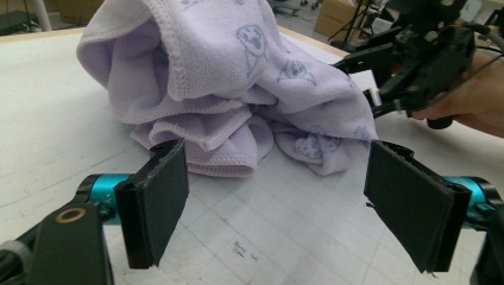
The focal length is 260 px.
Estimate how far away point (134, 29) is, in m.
0.15
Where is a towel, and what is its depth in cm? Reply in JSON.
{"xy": [210, 82], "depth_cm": 13.0}
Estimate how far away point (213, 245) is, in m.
0.15
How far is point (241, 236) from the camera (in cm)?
15.4
